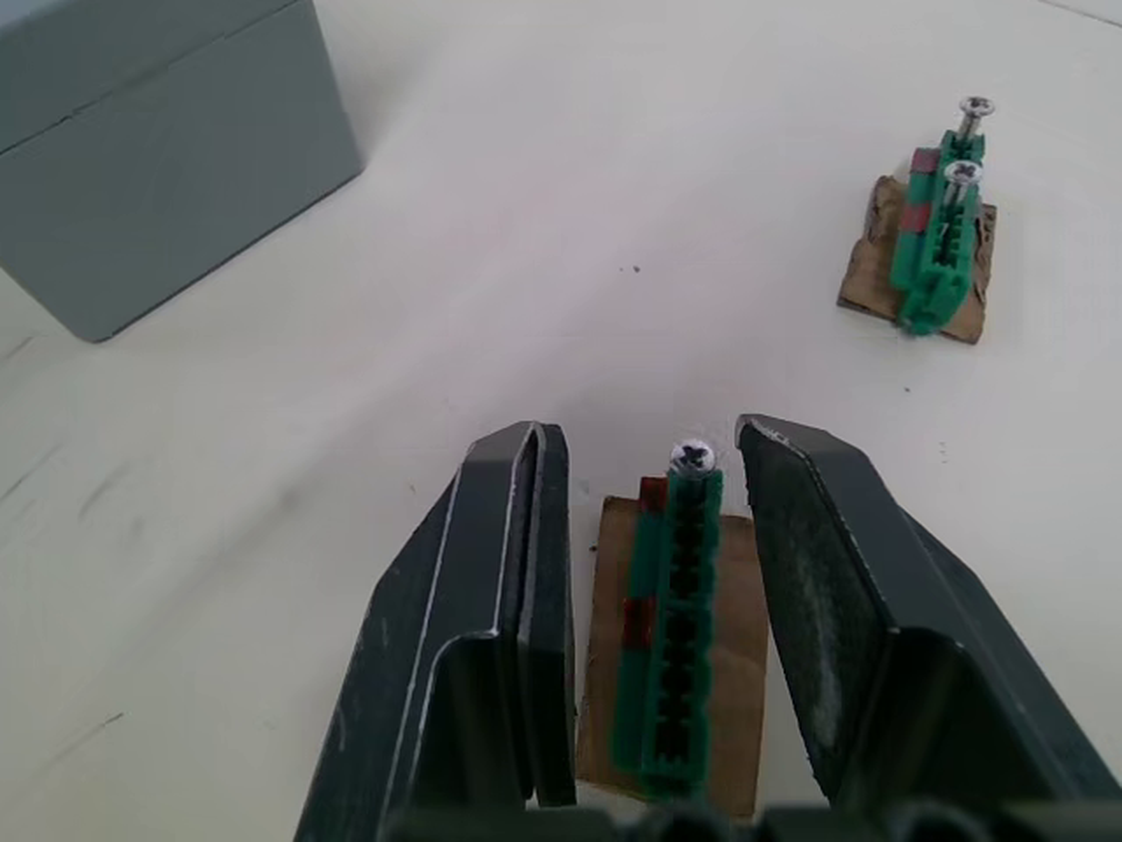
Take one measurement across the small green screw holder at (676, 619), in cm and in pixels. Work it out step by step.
Actual span ≈ 1.3 cm
Edge pixels: (621, 617), (712, 621)
Span in pixels = √((712 - 621)² + (621 - 617)²) = 91 px
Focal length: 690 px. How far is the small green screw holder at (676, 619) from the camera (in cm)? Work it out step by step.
Distance = focal length × actual span / span in pixels = 690 × 1.3 / 91 = 9.9 cm
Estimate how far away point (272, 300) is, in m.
0.141
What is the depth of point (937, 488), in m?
0.115
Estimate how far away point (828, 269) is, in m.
0.141
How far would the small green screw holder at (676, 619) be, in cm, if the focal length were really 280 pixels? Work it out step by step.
Distance = focal length × actual span / span in pixels = 280 × 1.3 / 91 = 4.0 cm
